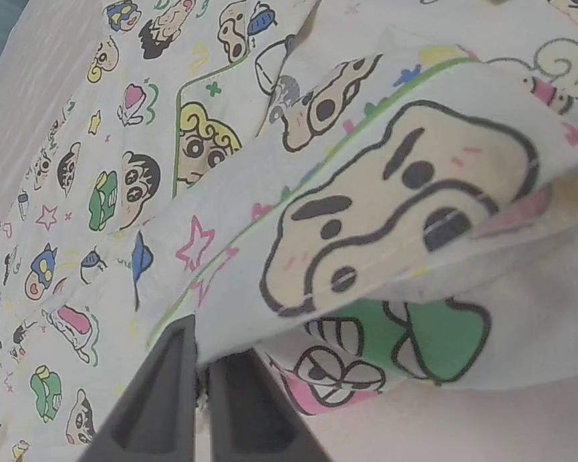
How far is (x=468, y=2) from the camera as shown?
108 millimetres

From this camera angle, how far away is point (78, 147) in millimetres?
273

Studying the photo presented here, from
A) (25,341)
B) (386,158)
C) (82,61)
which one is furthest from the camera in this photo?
(82,61)

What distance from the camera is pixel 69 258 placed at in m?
0.246

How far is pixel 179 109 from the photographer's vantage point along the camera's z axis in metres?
0.163

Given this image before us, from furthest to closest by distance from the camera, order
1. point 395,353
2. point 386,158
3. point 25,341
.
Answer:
1. point 25,341
2. point 395,353
3. point 386,158

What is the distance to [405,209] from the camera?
65mm

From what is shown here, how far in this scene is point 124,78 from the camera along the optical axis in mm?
239

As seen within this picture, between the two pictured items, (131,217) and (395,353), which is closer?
(395,353)

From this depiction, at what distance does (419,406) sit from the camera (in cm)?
10.9

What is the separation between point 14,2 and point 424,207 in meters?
1.652

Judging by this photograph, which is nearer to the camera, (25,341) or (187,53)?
(187,53)

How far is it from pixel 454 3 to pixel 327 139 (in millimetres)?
82

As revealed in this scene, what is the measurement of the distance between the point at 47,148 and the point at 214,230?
312 millimetres

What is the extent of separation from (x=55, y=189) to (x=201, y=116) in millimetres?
225

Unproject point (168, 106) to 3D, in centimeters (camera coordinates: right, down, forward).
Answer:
(-7.5, -7.8, 20.0)

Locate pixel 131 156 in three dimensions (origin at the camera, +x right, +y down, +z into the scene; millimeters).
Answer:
(-102, -46, 207)

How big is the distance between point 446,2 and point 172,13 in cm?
19.9

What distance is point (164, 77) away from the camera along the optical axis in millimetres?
209

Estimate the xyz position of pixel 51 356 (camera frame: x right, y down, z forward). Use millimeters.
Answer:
(-165, 103, 217)

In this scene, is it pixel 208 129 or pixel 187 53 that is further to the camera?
pixel 187 53

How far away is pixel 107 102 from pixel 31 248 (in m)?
0.179

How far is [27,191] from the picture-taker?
327mm
